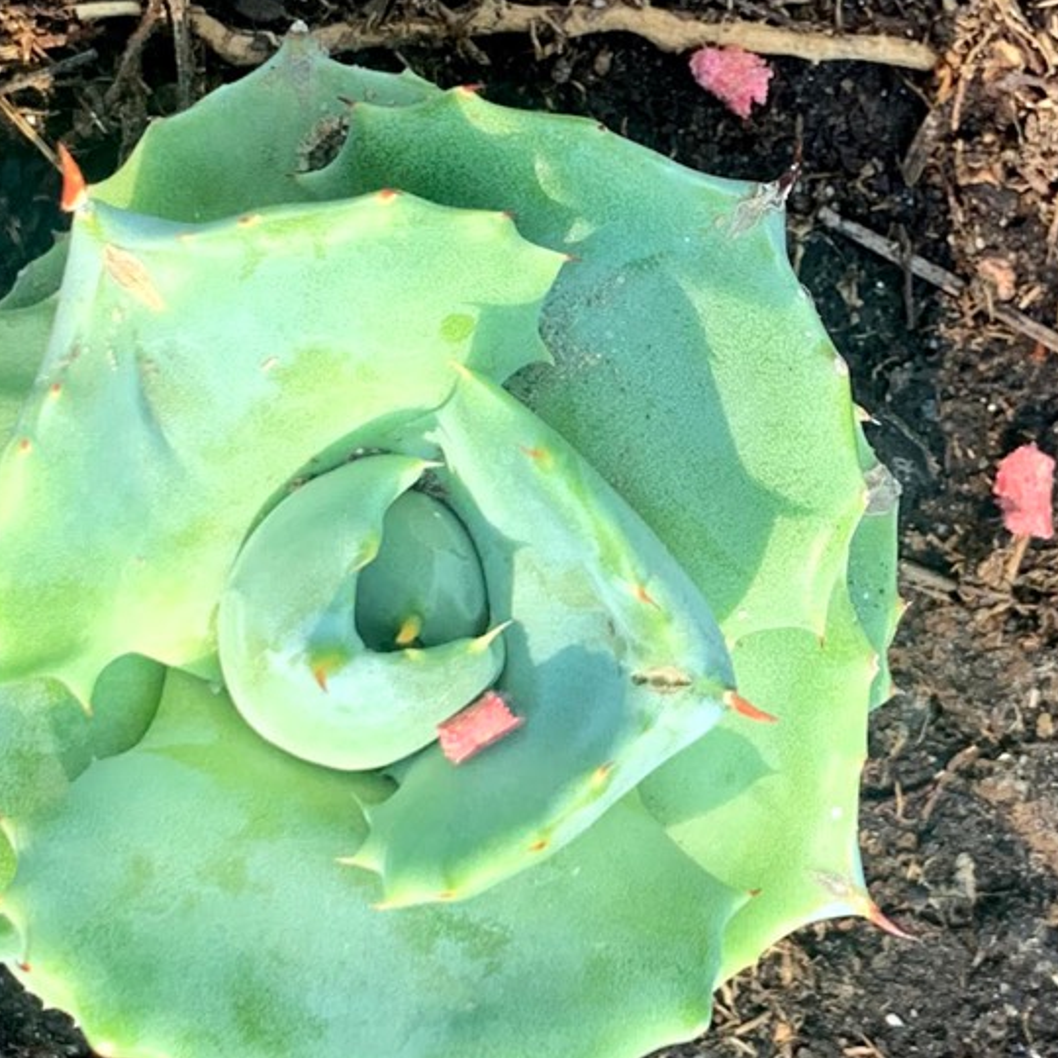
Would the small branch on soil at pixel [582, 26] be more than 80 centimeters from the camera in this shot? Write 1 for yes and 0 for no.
0
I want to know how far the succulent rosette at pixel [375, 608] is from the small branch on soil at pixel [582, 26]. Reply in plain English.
distance from the succulent rosette at pixel [375, 608] to the small branch on soil at pixel [582, 26] is roughly 15.1 centimeters
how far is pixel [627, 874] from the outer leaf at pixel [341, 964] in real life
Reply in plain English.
The distance of the outer leaf at pixel [341, 964] from pixel [627, 874] is about 4.0 centimeters.
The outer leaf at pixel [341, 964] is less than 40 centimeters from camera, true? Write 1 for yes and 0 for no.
1
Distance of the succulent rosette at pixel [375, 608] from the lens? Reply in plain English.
From the viewpoint of this photo, the succulent rosette at pixel [375, 608] is 28.9 centimeters away.
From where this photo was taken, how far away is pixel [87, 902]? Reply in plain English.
Measured from the camera, pixel [87, 902] is 28.8 centimeters away.
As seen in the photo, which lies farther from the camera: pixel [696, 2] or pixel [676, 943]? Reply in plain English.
Between pixel [696, 2] and pixel [676, 943], the one lying at greater depth is pixel [696, 2].
